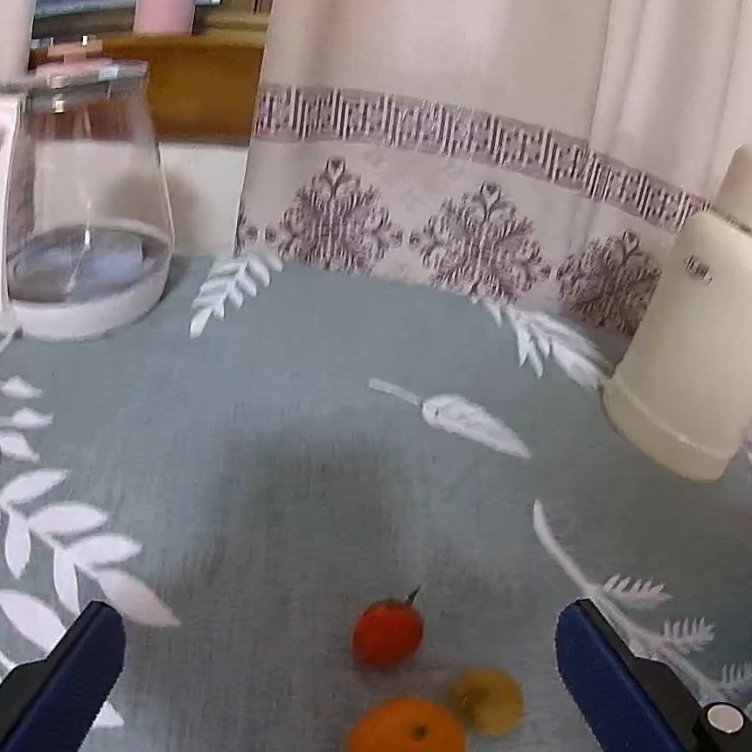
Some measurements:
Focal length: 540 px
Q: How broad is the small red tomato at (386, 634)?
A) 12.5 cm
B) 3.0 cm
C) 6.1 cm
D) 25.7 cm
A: B)
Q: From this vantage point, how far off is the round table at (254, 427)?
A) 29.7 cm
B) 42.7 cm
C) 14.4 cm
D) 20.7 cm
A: A)
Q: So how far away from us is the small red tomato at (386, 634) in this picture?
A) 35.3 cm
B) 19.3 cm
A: B)
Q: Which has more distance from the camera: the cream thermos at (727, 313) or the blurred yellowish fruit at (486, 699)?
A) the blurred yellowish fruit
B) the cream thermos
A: B)
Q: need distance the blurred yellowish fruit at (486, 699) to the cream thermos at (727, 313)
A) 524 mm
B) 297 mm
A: B)
